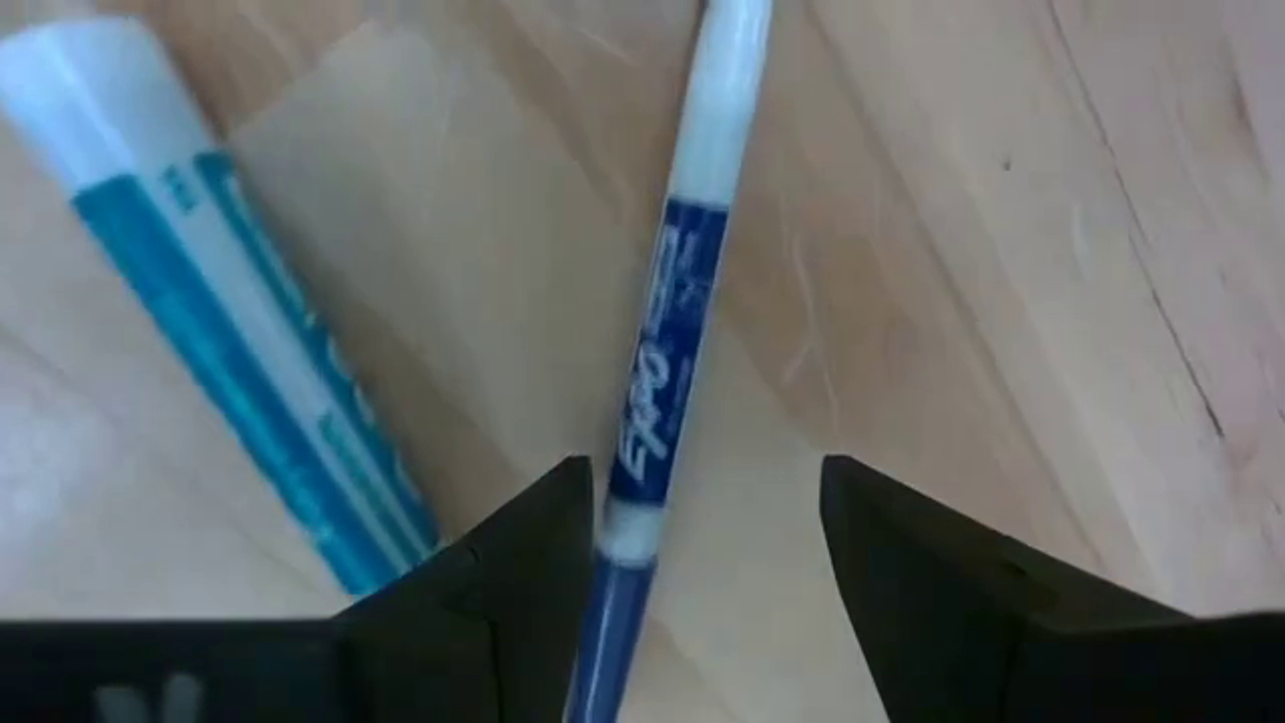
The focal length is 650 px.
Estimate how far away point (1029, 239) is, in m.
0.107
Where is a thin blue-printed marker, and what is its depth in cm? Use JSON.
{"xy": [673, 382], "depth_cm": 10.2}
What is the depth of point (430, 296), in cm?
10.0
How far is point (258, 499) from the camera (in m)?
0.109
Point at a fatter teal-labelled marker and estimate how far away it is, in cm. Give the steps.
Position in the image: (221, 322)
Edge pixels: (165, 334), (278, 254)
Span in pixels = sqrt((278 - 165)^2 + (334 - 254)^2) = 138 px
Actual span: about 1.7 cm
Distance from the camera = focal length * actual span / span in pixels = 650 * 1.7 / 138 = 8.0 cm
